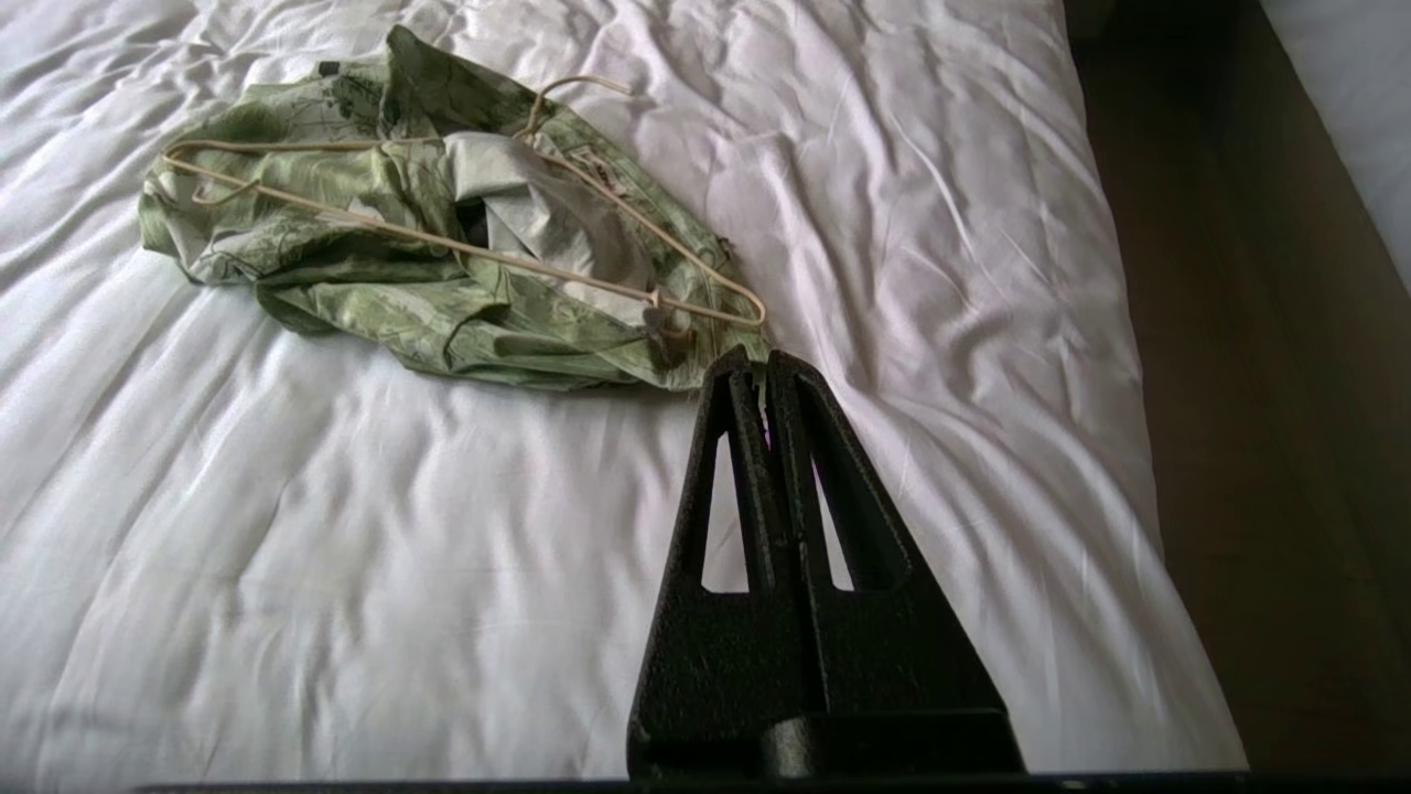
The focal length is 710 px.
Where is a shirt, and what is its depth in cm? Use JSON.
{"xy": [418, 298], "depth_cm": 42.0}
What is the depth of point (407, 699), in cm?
34.0
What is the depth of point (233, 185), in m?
0.460
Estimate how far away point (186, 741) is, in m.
0.329
